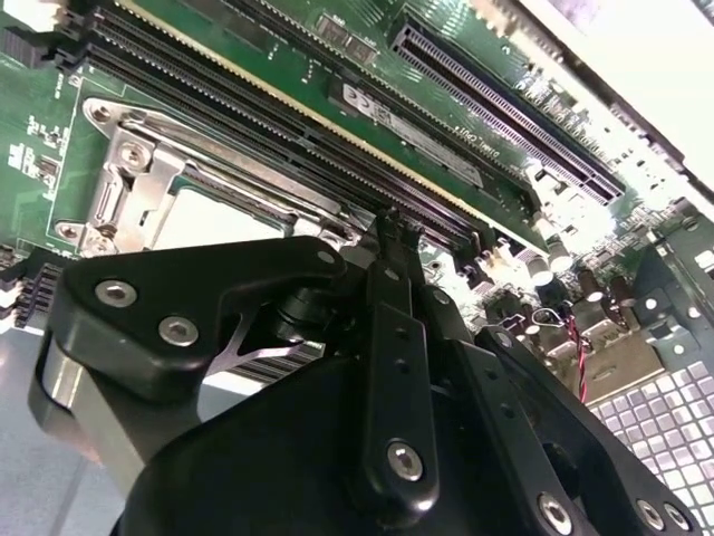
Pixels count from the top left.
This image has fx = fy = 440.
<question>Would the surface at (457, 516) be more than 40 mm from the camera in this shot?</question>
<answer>Yes</answer>
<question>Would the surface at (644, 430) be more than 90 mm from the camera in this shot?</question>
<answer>Yes</answer>
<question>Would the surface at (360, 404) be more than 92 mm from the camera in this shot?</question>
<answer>No</answer>
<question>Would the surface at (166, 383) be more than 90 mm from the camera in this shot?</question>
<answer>No</answer>
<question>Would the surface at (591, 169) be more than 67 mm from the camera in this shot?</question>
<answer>Yes</answer>
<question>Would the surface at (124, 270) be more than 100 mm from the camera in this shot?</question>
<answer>No</answer>
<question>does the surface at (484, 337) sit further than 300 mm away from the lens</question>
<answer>No</answer>
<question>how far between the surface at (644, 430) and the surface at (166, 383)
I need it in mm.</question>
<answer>176</answer>
